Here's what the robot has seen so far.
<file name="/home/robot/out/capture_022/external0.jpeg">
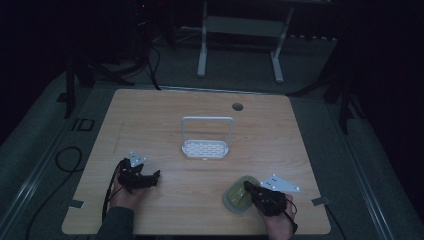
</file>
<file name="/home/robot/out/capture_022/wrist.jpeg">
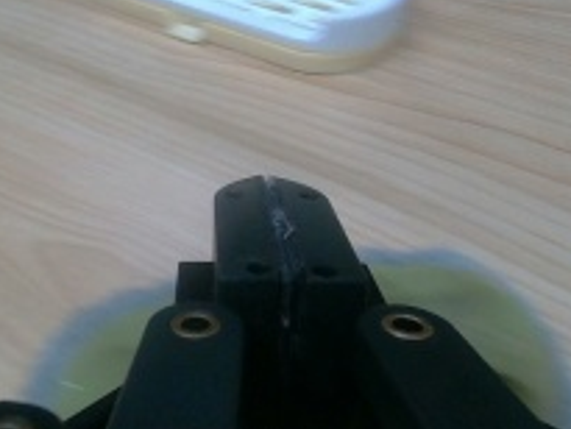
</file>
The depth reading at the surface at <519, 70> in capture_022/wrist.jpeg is 25.6 cm.
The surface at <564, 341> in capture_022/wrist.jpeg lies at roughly 18.6 cm from the camera.
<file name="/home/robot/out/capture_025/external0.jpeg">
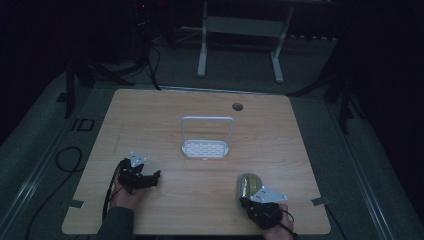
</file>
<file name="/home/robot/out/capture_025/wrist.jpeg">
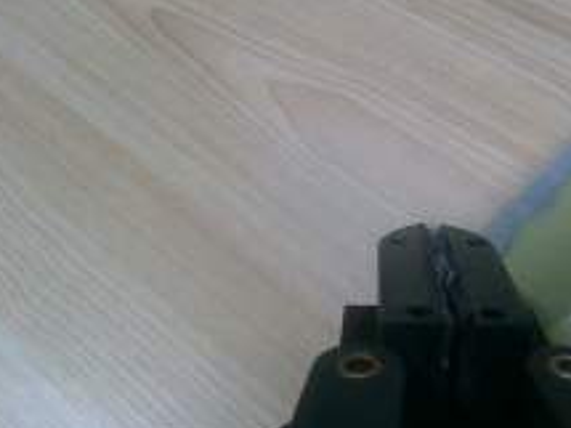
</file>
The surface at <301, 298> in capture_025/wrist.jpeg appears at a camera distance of 15.0 cm.
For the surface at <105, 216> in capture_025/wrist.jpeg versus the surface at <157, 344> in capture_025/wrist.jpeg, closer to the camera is the surface at <157, 344> in capture_025/wrist.jpeg.
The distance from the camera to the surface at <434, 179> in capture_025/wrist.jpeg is 16.3 cm.
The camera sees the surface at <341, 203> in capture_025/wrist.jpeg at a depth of 16.3 cm.
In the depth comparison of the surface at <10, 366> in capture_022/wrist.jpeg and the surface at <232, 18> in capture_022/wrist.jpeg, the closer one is the surface at <10, 366> in capture_022/wrist.jpeg.
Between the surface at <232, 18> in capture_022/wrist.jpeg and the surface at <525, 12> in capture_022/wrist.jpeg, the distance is 13.0 cm.
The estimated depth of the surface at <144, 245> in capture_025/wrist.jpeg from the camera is 16.6 cm.
